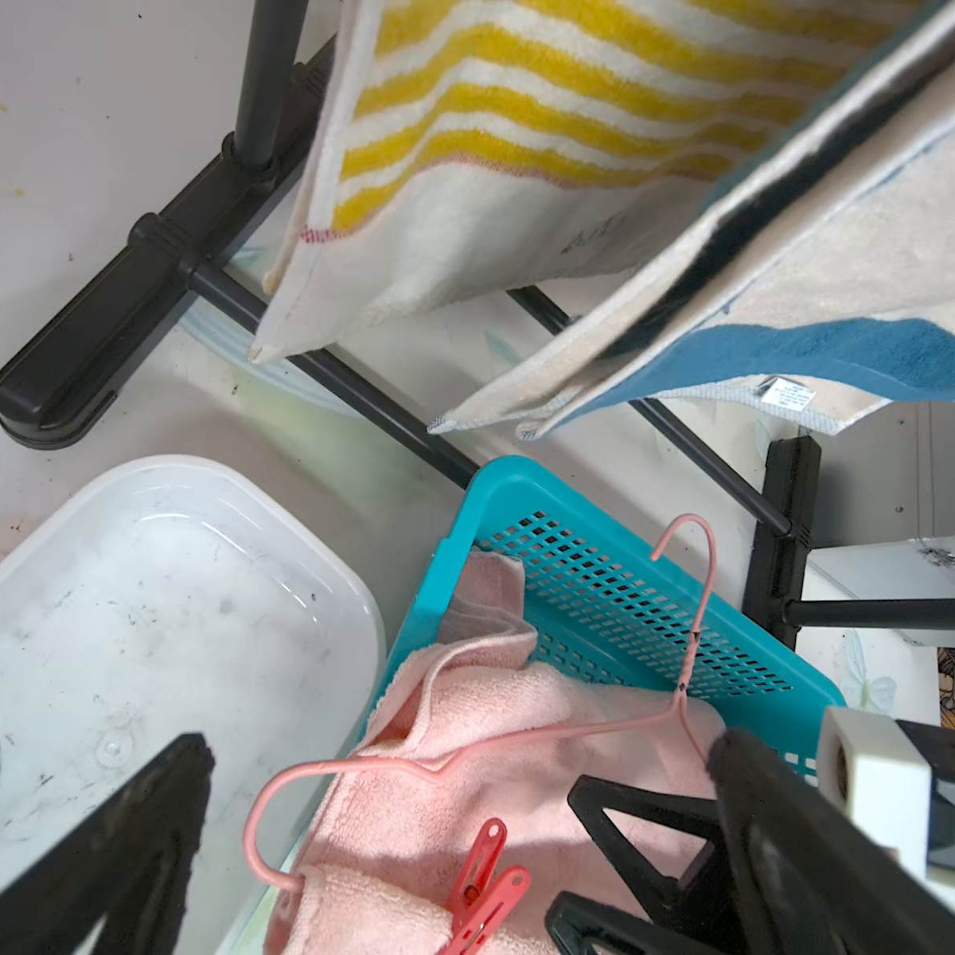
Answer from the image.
Is the strip of image to the left of the white tray at [170, 614] wider than the strip to its right?
No
Rotating the image by a full turn, which half holds the white care label at [785, 392], left or right?
Right
